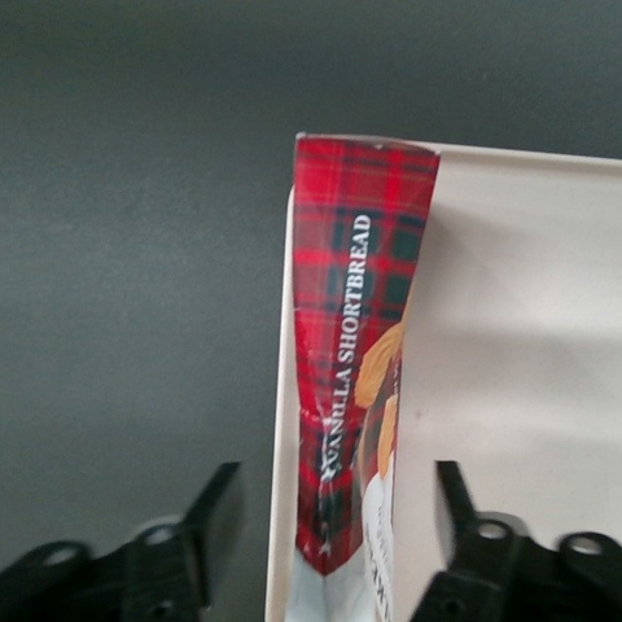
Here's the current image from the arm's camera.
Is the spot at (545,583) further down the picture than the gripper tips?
yes
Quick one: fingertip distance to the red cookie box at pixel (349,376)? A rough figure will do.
5 cm
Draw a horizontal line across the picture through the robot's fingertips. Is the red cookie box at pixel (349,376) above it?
yes
